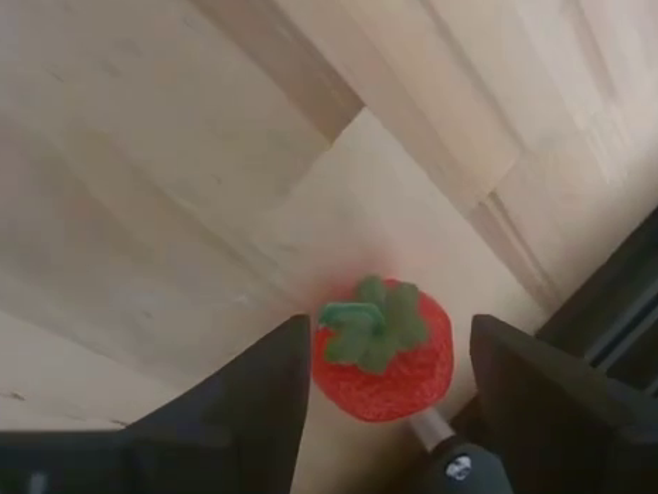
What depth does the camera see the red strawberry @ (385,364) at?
11.2 centimeters.
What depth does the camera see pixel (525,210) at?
15.1 centimeters.
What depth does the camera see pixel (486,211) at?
14.5 centimeters.
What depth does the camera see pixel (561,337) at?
17.4 centimeters.
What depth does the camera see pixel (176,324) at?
12.4 centimeters.
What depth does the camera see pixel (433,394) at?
11.6 centimeters.
